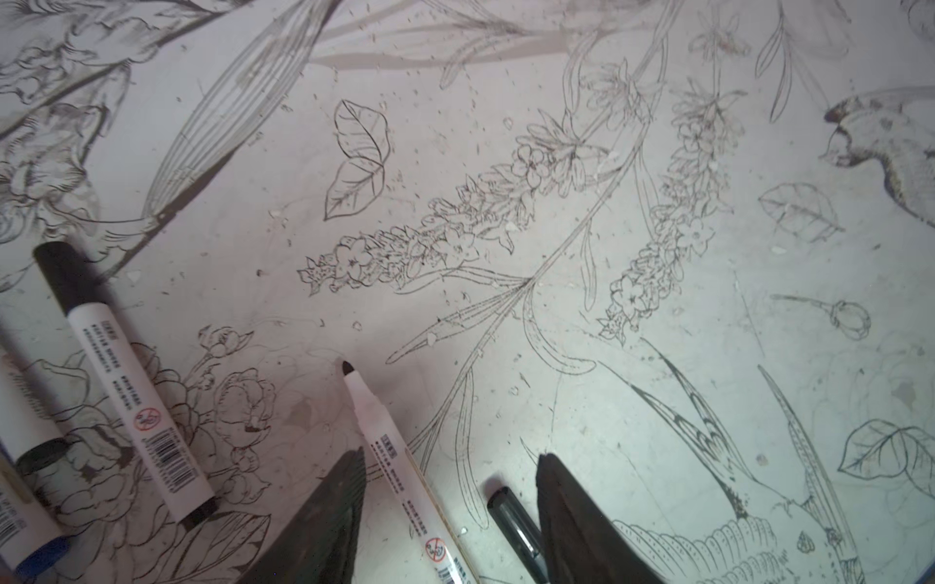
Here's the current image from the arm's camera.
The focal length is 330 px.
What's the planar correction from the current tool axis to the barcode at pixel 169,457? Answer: left: 115 mm, then down: 34 mm
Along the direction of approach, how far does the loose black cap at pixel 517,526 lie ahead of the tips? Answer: around 20 mm
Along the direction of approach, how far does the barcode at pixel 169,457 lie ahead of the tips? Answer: around 32 mm
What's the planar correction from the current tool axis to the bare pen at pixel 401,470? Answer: left: 20 mm, then down: 45 mm
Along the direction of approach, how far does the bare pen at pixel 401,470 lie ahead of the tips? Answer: around 34 mm
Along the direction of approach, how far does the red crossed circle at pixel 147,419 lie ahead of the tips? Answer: around 42 mm
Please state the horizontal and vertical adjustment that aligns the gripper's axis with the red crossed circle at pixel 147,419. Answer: left: 127 mm, then down: 23 mm
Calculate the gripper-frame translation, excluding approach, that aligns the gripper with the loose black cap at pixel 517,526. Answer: right: 30 mm, then down: 61 mm
